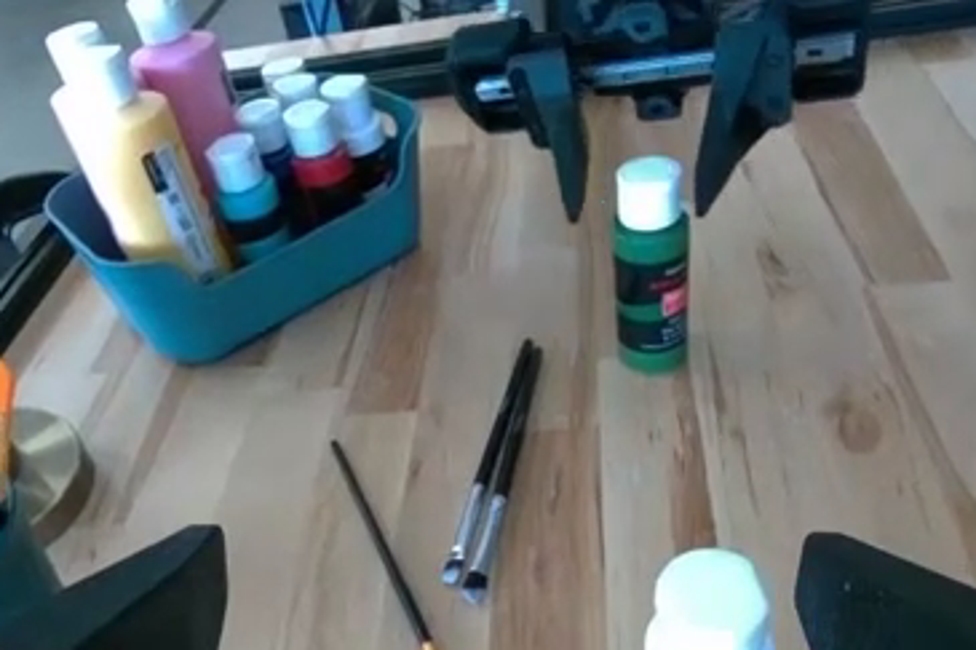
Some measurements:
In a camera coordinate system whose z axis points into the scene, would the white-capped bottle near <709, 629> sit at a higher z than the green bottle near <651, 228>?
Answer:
no
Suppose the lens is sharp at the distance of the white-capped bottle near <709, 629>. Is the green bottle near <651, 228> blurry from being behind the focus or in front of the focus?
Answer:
behind the focus
